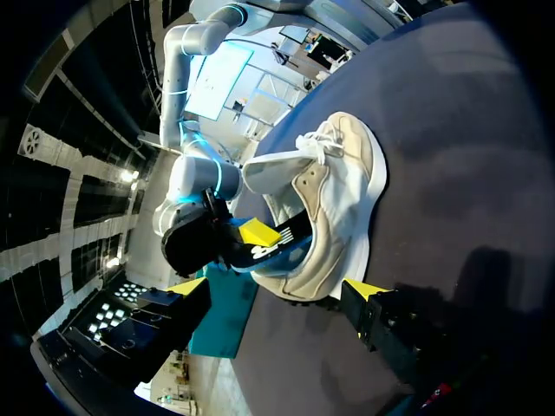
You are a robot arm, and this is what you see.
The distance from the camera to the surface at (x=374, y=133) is 24 cm.
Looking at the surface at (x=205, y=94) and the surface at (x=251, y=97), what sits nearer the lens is the surface at (x=205, y=94).
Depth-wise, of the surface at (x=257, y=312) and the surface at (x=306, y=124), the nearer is the surface at (x=257, y=312).
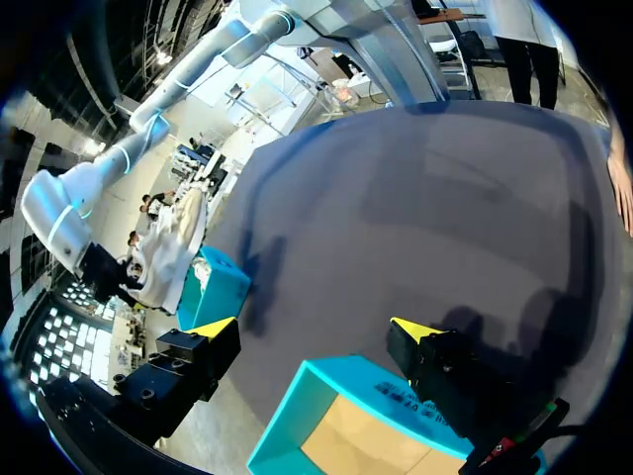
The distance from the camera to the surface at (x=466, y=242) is 28 cm.
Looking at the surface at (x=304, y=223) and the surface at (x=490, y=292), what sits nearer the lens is the surface at (x=490, y=292).
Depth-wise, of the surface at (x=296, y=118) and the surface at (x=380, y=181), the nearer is the surface at (x=380, y=181).
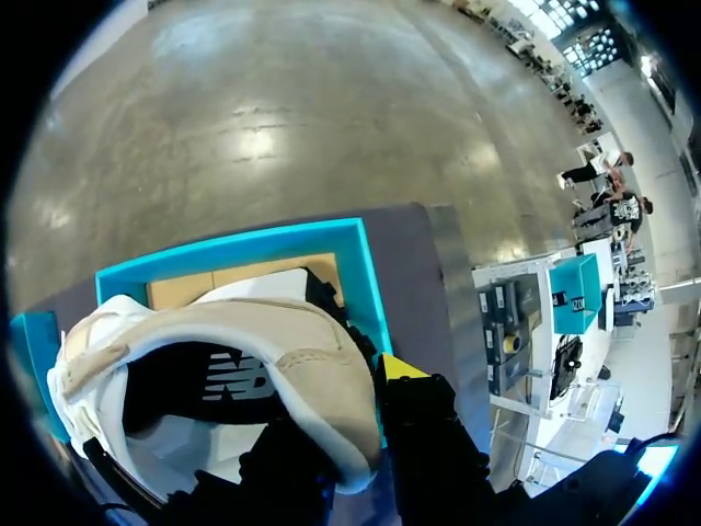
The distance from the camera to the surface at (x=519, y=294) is 96 cm.
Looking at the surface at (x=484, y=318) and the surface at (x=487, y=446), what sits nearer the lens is the surface at (x=487, y=446).
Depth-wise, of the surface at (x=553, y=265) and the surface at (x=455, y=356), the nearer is the surface at (x=455, y=356).
